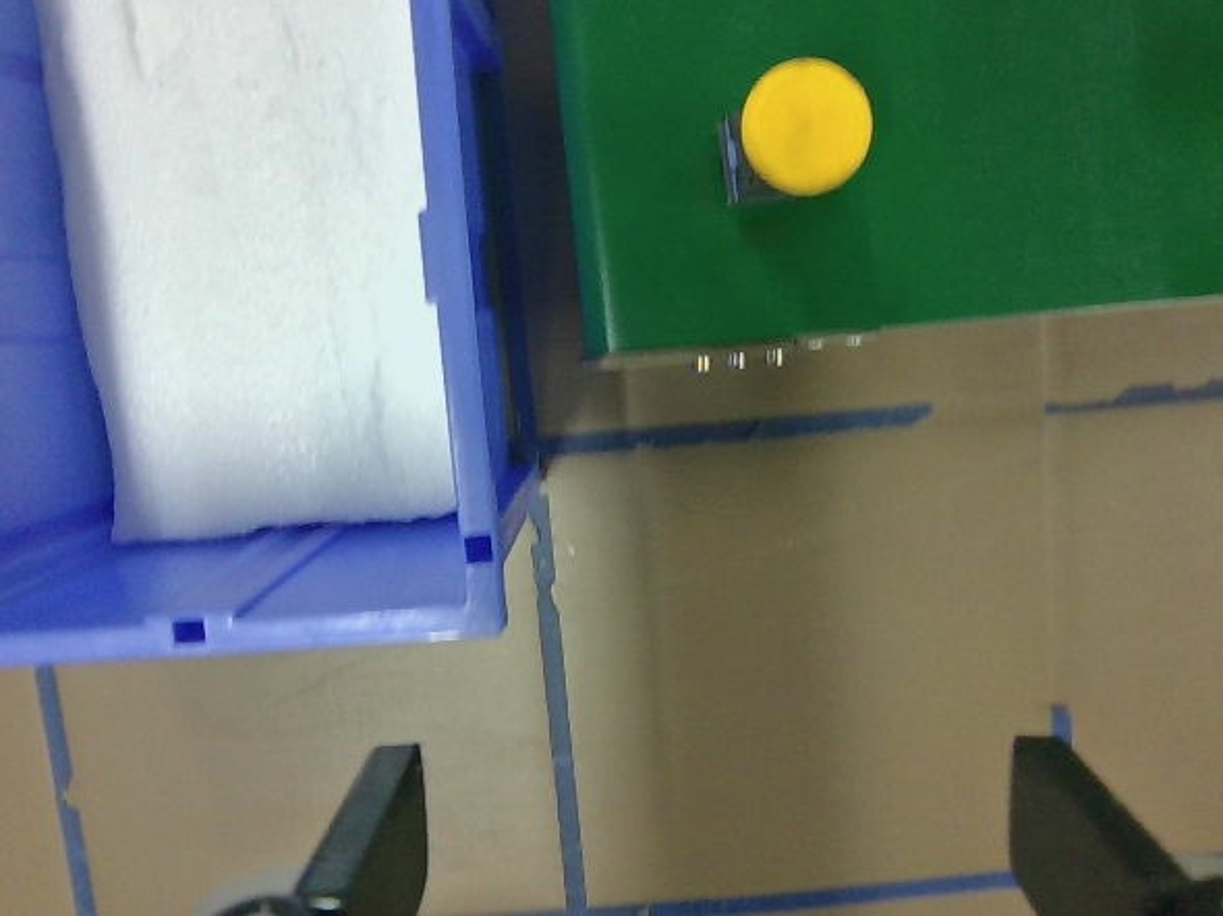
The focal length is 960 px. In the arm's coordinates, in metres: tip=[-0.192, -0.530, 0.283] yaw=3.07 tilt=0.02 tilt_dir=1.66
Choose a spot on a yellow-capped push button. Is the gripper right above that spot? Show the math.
Yellow-capped push button: at (807, 119)
Spot straight below the gripper: (661, 468)
Gap right in the image: about 0.046 m
Gap up in the image: about 0.138 m
Image right, in the arm's axes = (cos(yaw), sin(yaw)) = (cos(3.07), sin(3.07)) = (-0.997, 0.072)
Image up, in the arm's axes = (-sin(yaw), cos(yaw)) = (-0.072, -0.997)
Move = gap right * image right + gap up * image up = 0.046 * (-0.997, 0.072) + 0.138 * (-0.072, -0.997) = (-0.056, -0.134) m
New position = tip + move = (-0.192, -0.530) + (-0.056, -0.134) = (-0.248, -0.664) m
Distance to move = sqrt((-0.056)^2 + (-0.134)^2) = 0.145 m
Lined up (within 0.02 m)? 0.145 >= 0.02, so no
